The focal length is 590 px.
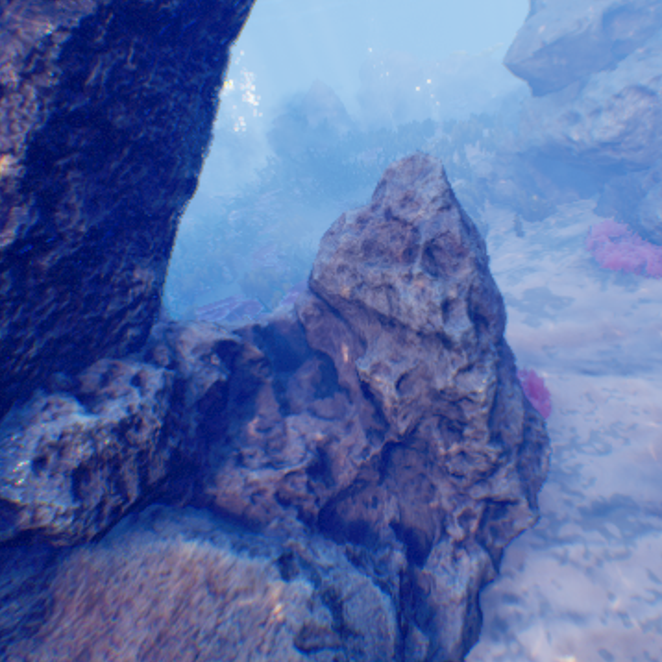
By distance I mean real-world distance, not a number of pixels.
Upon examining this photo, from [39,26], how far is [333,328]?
4.02 meters

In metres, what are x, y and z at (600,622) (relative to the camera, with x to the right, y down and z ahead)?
(2.52, 2.63, 5.80)

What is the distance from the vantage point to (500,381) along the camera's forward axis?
6172 millimetres

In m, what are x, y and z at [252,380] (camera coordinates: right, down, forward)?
(-0.81, 0.46, 6.64)

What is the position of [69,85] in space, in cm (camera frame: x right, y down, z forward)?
(-186, -177, 418)

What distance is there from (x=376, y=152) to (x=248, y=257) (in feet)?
17.4

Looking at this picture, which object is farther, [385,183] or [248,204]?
[248,204]

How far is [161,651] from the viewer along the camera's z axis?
463cm

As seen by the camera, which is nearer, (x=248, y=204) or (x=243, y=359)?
(x=243, y=359)

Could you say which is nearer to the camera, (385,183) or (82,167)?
(82,167)

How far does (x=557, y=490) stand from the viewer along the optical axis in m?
7.06

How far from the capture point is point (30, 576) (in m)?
4.60

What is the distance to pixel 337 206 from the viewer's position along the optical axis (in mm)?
18172

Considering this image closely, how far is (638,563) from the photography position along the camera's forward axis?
6194mm

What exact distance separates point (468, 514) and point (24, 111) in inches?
201

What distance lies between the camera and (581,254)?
1206cm

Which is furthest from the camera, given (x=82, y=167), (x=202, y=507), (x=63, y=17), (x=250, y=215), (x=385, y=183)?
(x=250, y=215)

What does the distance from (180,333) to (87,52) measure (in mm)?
2725

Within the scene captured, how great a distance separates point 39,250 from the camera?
4.42 metres

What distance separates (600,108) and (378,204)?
821 centimetres

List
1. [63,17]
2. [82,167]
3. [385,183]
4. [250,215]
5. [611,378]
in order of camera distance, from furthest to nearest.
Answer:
[250,215]
[611,378]
[385,183]
[82,167]
[63,17]

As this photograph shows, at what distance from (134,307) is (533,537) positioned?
4.68 m

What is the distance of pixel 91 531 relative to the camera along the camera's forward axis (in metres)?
4.50
